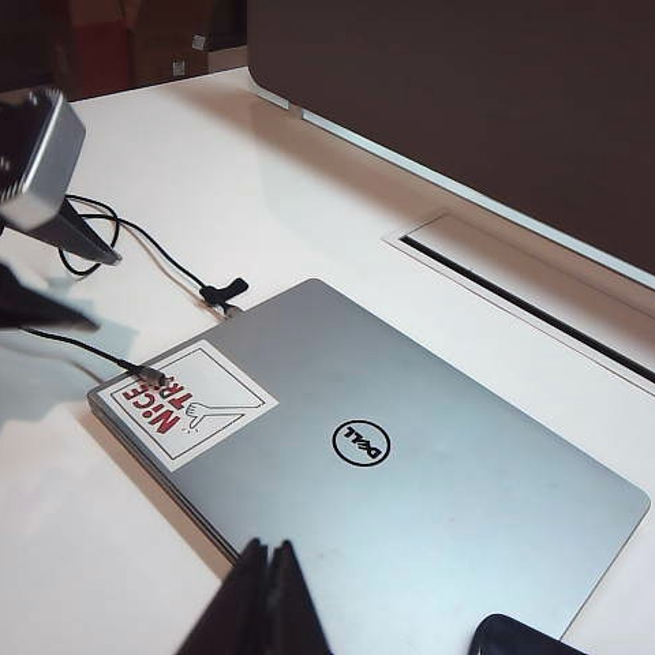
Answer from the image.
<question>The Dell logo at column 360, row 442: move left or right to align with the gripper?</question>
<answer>left</answer>
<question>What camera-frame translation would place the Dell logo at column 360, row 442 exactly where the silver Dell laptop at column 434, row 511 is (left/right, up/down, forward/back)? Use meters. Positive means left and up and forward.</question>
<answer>[-0.044, -0.036, -0.035]</answer>
